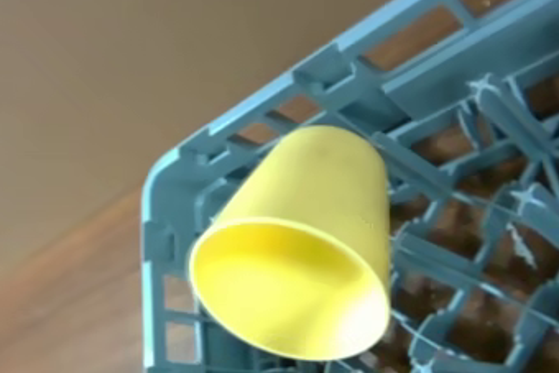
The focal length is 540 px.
Q: Is the breadth of the yellow cup at column 290, row 257 smaller than 7 inches?
A: Yes.
Q: Report the depth value at the yellow cup at column 290, row 257. Report lengths in inches. Just the number.
A: 8.5
